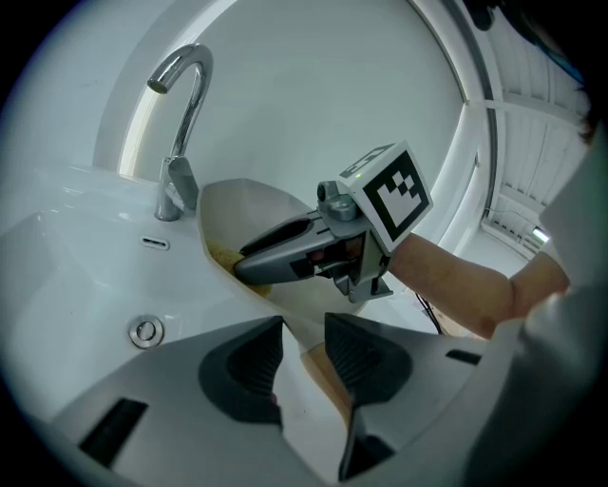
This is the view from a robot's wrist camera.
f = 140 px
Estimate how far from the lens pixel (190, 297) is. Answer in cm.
21.8

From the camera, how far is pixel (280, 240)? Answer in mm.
176

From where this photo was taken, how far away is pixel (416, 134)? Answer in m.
0.542

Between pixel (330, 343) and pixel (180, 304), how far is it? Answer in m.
0.274

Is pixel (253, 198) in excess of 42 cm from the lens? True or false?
false

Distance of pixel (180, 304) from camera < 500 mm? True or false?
true

